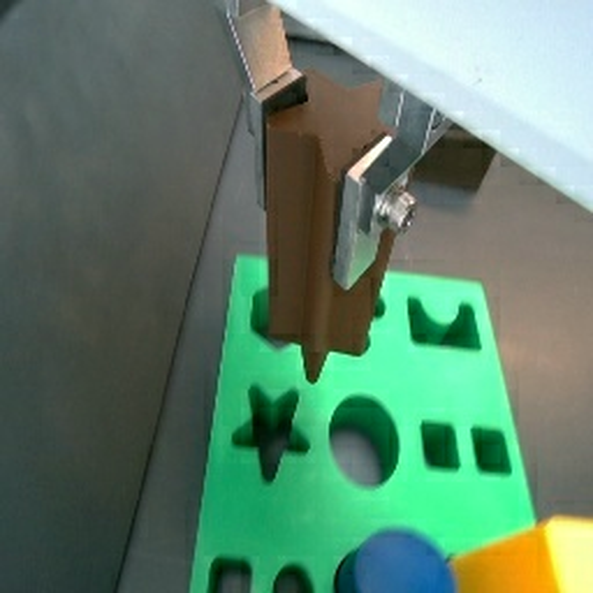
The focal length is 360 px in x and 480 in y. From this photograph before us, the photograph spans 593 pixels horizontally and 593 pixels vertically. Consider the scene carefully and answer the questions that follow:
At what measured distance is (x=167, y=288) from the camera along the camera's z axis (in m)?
0.34

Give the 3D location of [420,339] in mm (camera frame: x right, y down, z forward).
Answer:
(122, 28, 339)

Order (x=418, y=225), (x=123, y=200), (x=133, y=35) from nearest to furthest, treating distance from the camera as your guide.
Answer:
(x=123, y=200) → (x=133, y=35) → (x=418, y=225)

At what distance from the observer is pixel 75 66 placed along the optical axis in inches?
12.32

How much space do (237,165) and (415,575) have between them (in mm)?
382

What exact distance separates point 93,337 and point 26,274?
0.06 m

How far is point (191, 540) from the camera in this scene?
27.5 centimetres

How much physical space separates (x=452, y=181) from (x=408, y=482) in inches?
12.63

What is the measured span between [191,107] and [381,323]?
11.35 inches

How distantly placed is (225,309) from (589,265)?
1.389ft

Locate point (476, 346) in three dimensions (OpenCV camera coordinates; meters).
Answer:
(0.163, 0.031, 0.315)

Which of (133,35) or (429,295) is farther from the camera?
(133,35)

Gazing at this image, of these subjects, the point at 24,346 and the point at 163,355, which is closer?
the point at 24,346

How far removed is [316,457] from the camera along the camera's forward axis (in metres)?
0.26

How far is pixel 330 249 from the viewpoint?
0.472 feet

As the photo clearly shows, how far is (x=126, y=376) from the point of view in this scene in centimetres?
29.3

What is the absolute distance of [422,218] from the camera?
0.44m

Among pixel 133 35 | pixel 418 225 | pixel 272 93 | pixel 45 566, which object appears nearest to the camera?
pixel 272 93

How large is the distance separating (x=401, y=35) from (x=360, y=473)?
10.56 inches

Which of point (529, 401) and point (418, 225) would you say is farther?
point (418, 225)

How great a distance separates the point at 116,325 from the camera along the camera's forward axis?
0.970ft

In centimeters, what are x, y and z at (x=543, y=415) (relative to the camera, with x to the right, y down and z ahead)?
(23.8, 8.2, 33.7)

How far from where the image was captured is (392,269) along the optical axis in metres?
0.40
